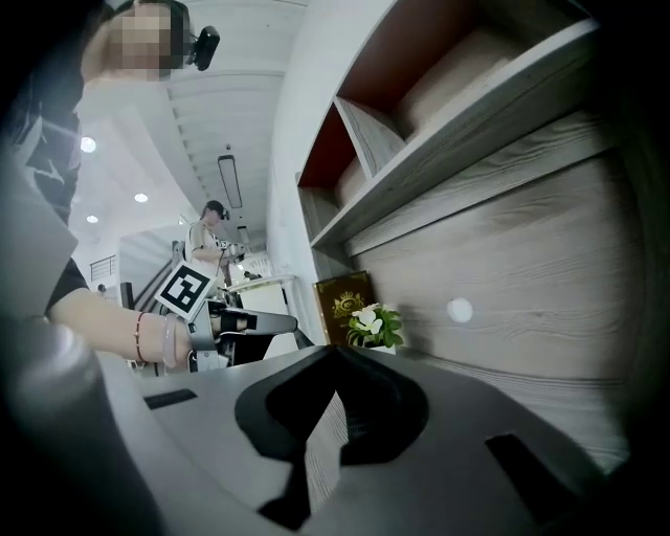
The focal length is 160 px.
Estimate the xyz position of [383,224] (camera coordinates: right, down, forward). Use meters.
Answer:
(0.108, -0.102, 0.342)

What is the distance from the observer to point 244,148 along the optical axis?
1.618 meters

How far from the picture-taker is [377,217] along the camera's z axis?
0.324 metres

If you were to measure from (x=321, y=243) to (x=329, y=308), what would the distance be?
182 mm

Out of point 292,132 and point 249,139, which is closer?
point 292,132

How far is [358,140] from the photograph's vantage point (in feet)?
0.642

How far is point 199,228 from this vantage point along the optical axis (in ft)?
3.619

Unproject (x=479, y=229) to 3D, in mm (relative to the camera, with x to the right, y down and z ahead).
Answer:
(215, -59, 184)

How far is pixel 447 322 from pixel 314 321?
1075 mm

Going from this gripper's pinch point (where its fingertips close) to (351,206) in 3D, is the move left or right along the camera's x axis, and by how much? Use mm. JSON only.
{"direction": "right", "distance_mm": 32}

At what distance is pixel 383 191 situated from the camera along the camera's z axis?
0.685ft

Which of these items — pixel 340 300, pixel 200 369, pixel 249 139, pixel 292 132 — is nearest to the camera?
pixel 200 369

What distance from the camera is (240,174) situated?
204.5 centimetres

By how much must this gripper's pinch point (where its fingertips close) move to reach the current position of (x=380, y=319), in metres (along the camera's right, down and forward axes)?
(0.094, 0.045, 0.188)

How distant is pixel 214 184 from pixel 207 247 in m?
1.760

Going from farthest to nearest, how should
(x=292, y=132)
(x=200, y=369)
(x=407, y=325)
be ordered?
(x=292, y=132) > (x=407, y=325) > (x=200, y=369)

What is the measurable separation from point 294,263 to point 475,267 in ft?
4.381

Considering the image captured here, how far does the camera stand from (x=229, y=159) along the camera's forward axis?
4.574ft

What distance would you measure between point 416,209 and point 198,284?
35.7 cm

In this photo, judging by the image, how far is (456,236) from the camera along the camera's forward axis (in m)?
0.220

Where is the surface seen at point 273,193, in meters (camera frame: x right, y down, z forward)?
(-0.795, -0.983, 1.845)

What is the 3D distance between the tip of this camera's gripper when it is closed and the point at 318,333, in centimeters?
117.2

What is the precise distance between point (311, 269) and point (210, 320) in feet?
2.752

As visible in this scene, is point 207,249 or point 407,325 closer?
point 407,325

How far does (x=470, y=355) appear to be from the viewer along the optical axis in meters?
0.218

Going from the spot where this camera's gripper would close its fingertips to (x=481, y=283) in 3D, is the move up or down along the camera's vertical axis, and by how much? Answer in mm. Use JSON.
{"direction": "up", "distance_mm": 32}

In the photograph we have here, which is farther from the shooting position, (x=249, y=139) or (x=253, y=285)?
(x=249, y=139)
